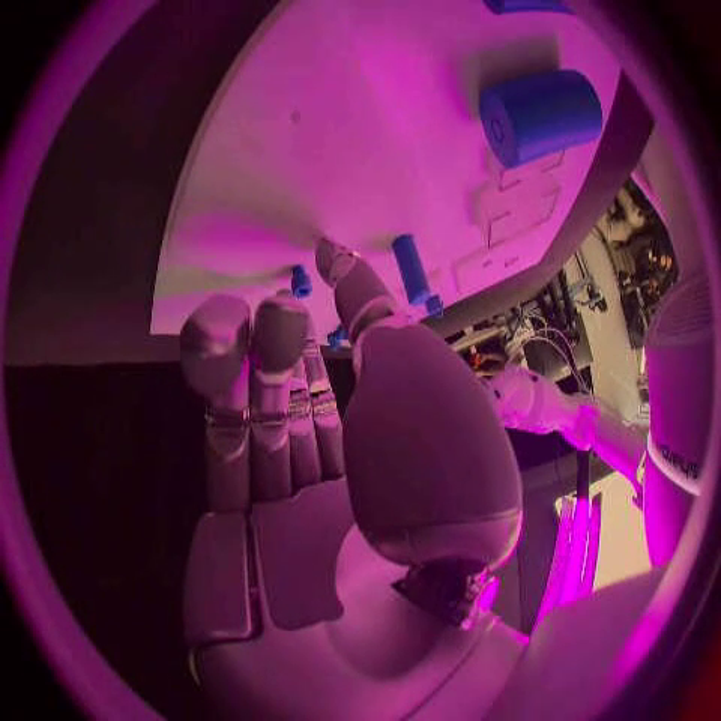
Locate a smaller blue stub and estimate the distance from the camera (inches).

column 301, row 280, 4.8 inches

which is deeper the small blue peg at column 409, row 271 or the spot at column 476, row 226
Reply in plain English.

For the small blue peg at column 409, row 271 versus the spot at column 476, row 226, the deeper object is the spot at column 476, row 226.

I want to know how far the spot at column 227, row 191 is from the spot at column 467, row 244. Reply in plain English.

The direct distance between the spot at column 227, row 191 and the spot at column 467, row 244 works out to 7.7 inches.

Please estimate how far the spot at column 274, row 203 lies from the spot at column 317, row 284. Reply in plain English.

A string stretched from the spot at column 274, row 203 to the spot at column 317, row 284 would measure 3.1 inches.

